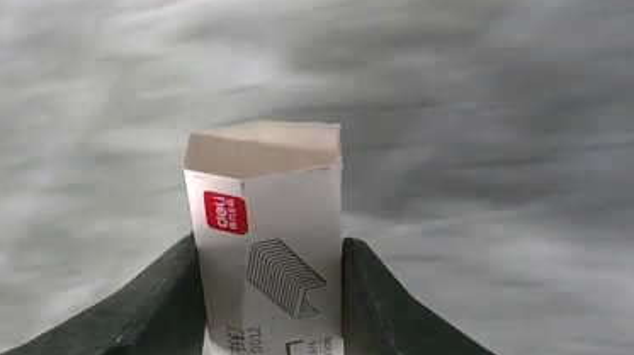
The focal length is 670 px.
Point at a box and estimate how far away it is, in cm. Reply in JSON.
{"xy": [264, 179], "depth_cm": 12.4}
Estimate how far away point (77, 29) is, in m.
0.170
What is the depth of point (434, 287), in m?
0.193
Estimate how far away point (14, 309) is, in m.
0.232
